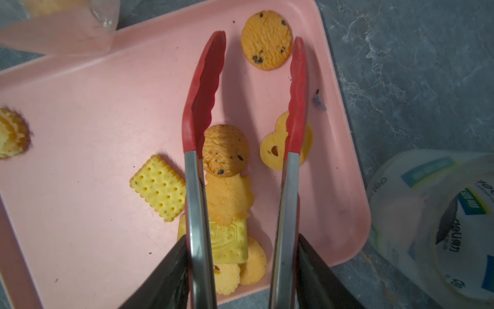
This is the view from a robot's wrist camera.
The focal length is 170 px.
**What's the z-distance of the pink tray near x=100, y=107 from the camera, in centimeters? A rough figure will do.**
15 centimeters

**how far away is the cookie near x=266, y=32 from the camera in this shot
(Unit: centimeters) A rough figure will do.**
14 centimeters

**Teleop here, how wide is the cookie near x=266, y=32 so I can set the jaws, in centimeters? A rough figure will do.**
4 centimeters

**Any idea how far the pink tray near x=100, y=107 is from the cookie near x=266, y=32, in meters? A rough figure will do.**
0.15 meters

